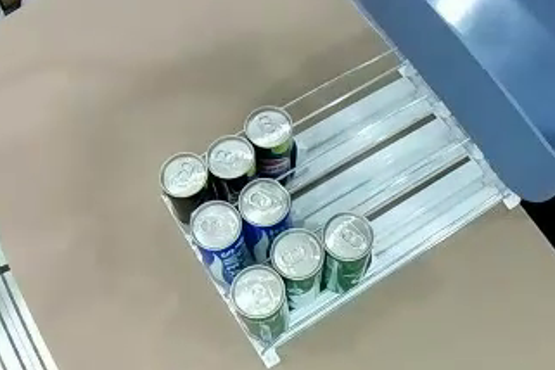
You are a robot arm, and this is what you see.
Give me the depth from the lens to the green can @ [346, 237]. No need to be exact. Approx. 60 cm
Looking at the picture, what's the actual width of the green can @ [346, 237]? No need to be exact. Approx. 4 cm
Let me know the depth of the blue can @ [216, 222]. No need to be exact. Approx. 59 cm
